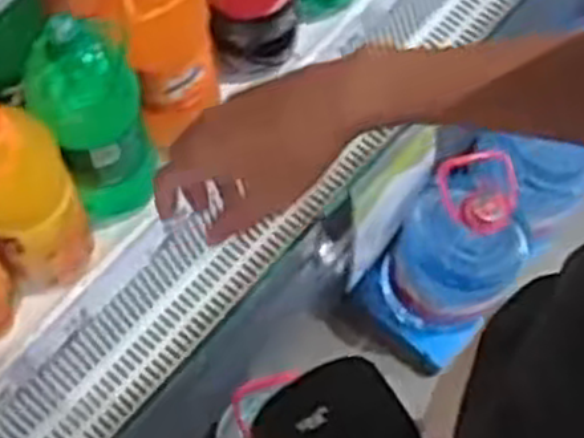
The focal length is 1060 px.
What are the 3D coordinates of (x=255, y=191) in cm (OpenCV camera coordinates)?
(-2.1, -1.6, 61.0)

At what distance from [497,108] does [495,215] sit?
0.686 m

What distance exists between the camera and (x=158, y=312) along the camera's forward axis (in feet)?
4.038

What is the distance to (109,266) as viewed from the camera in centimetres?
114.3

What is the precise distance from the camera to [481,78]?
555 millimetres

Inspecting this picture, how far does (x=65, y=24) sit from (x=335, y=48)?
18.03 inches

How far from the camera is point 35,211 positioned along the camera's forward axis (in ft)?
3.204

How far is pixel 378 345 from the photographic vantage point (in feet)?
5.091

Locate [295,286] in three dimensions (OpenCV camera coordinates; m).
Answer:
(0.004, 0.080, 1.257)

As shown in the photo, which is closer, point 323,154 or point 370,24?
point 323,154

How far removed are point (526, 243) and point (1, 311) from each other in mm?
646

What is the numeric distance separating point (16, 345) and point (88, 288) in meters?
0.096

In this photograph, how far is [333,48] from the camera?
4.167 feet

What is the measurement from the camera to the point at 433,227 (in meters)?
1.300

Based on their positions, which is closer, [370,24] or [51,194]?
[51,194]

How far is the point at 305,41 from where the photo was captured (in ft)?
4.127

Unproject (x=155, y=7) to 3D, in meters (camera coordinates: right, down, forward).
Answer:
(-0.125, -0.195, 0.966)

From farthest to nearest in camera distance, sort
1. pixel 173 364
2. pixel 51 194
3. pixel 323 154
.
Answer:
1. pixel 173 364
2. pixel 51 194
3. pixel 323 154

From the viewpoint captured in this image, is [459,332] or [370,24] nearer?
[370,24]

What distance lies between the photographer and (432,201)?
4.199 ft

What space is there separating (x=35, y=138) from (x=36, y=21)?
16.6 centimetres

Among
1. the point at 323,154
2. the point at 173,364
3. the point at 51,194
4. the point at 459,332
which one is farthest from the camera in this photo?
the point at 459,332

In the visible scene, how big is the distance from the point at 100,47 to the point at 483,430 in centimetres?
49.7
